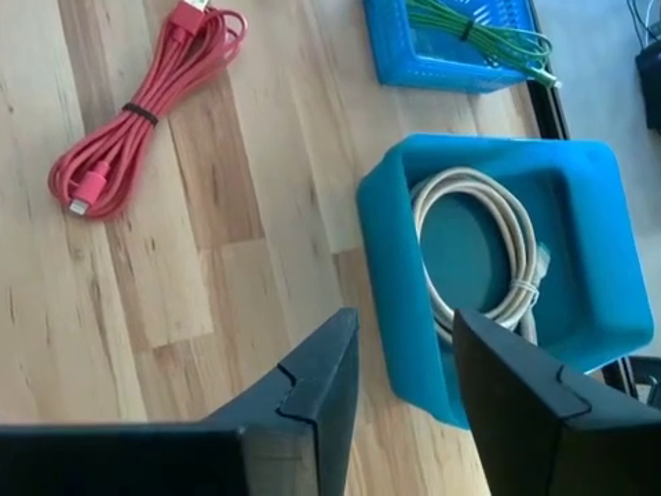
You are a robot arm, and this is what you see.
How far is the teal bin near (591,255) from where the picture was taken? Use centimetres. 40.6 centimetres
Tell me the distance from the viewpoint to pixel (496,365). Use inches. 3.0 inches
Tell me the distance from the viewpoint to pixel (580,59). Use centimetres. 208.4 centimetres
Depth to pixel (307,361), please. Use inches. 3.0 inches
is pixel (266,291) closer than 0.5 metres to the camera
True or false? true
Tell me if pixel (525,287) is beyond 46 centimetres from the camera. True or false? false
